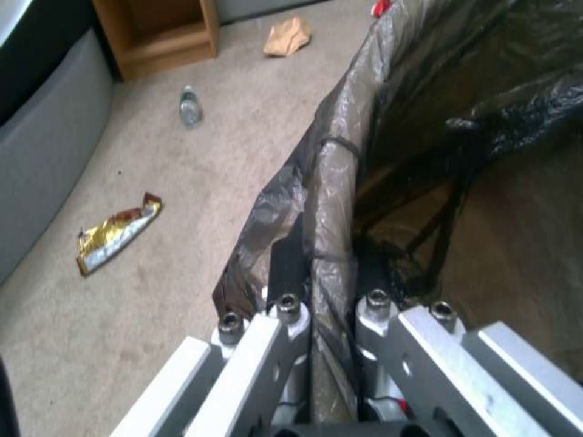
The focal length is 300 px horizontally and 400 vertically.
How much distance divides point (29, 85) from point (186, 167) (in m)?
0.42

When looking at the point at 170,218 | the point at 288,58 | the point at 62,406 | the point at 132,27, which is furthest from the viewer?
the point at 132,27

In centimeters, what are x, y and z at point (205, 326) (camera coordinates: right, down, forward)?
(-15.1, 13.9, 52.1)

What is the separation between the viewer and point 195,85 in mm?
1129

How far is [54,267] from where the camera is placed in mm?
647

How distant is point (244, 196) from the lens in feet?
2.33

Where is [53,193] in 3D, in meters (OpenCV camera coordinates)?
(-0.623, -0.052, 0.774)

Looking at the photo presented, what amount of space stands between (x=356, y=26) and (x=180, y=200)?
964 mm

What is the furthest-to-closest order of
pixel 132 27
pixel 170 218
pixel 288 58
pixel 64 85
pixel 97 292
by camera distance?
pixel 132 27 → pixel 288 58 → pixel 64 85 → pixel 170 218 → pixel 97 292

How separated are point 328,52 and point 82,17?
0.88 meters

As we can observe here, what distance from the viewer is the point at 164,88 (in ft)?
3.76

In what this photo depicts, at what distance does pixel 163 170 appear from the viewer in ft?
2.69

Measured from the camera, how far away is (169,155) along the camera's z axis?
86.3 cm

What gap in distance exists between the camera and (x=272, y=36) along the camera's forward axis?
47.88 inches

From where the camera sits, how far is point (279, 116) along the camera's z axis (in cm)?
91.2

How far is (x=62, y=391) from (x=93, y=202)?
413 mm

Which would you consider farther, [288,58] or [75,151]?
[288,58]

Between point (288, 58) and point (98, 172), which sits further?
point (288, 58)

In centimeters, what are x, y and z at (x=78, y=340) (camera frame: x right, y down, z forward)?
(-38.3, 16.1, 52.9)

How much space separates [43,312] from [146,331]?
0.23 m

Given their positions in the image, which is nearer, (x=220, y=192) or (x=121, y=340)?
(x=121, y=340)

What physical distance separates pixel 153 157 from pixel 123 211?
23.0 centimetres

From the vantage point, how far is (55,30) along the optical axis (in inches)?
35.07
